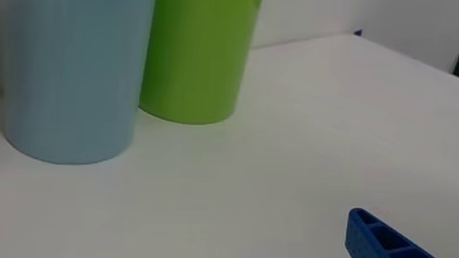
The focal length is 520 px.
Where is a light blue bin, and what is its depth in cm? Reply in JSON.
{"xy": [78, 23], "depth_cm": 47.9}
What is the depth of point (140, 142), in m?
0.607
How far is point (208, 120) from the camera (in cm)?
66.9
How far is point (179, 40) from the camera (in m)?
0.617
